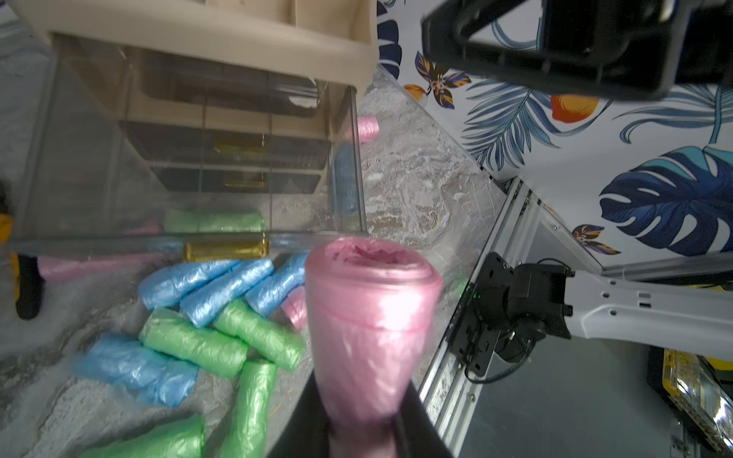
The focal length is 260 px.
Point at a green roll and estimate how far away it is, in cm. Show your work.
Pixel: (217, 352)
Opposite edges: (146, 322), (243, 363)
Size in the image = √((243 − 146)² + (363 − 322)²) = 105 px
Actual size ≈ 10.7 cm
Depth = focal length × actual size ÷ size in the image = 260 × 10.7 ÷ 105 = 26.5 cm
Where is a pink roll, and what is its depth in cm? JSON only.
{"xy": [294, 304], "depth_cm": 31.7}
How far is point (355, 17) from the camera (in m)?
0.204
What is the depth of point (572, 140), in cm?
48.0
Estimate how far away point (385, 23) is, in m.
0.563
